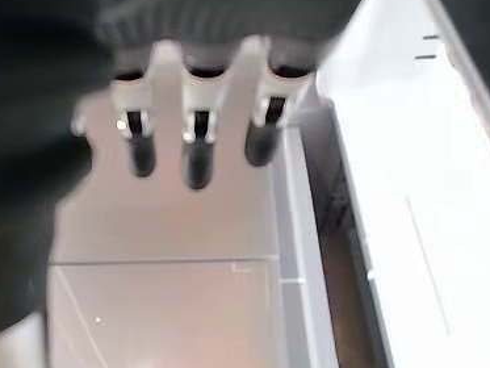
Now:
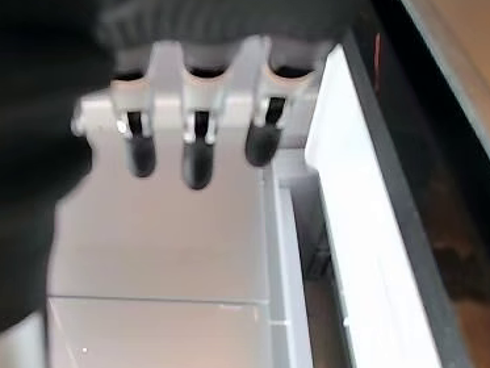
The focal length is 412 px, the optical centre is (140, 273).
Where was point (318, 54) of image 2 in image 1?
on the gripper
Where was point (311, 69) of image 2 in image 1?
on the gripper
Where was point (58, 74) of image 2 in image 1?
on the gripper
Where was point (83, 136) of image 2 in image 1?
on the gripper
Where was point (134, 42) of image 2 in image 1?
on the gripper
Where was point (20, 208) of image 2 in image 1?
on the gripper
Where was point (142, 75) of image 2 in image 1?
on the gripper
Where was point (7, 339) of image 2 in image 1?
on the gripper
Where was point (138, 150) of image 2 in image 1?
on the gripper
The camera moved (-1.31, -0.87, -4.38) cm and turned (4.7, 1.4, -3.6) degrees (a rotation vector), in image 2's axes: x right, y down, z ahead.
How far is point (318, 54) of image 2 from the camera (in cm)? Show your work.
In image 1: it moves with the camera, so can't triangulate
Depth by eye ~ 12.7 cm
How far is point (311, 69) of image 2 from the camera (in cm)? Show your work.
In image 1: it moves with the camera, so can't triangulate
Depth by eye ~ 14.2 cm
